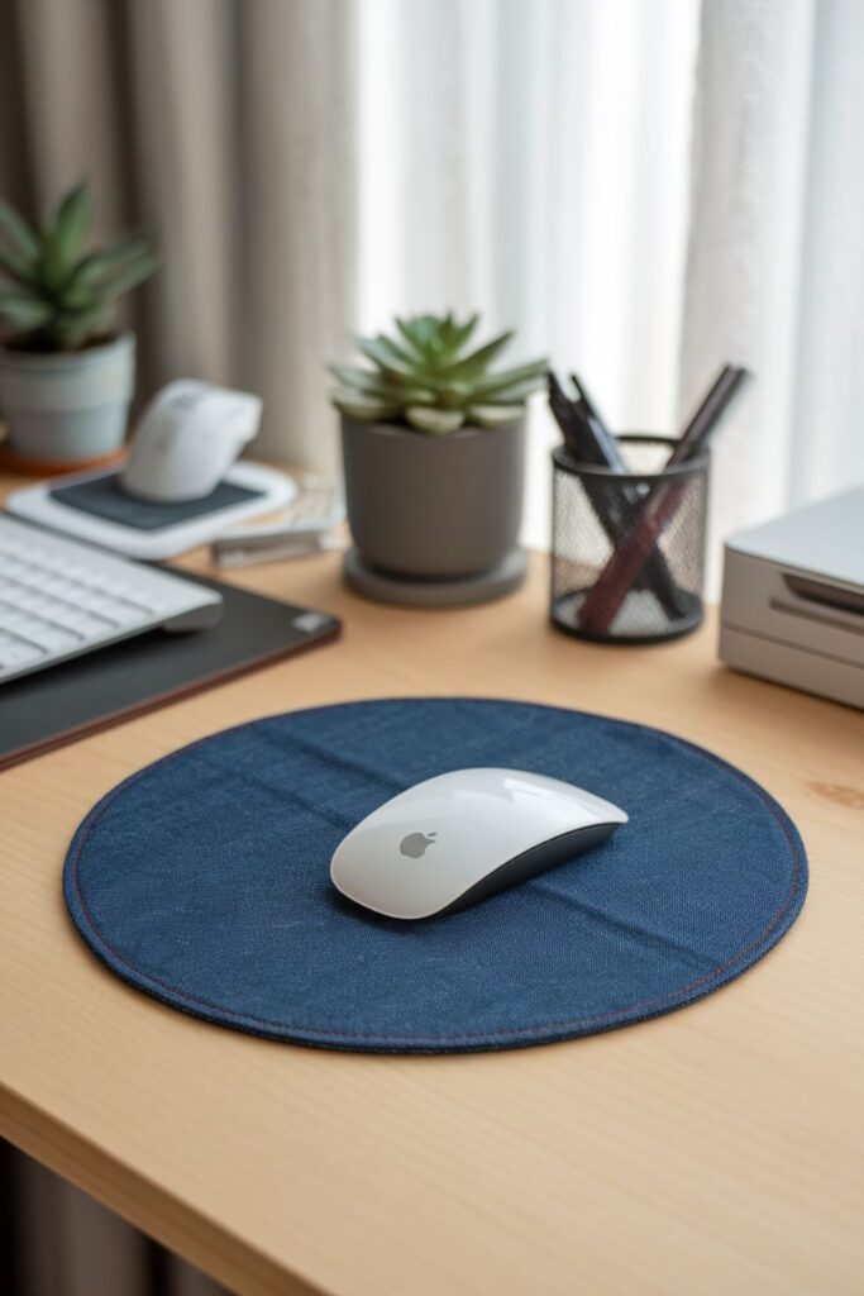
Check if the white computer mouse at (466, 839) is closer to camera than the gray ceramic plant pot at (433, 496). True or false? True
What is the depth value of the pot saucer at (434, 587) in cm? Around 121.0 cm
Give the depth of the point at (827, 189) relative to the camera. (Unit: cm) Around 119.1 cm
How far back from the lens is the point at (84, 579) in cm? Around 117.4 cm
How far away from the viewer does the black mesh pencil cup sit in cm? Around 113.7 cm
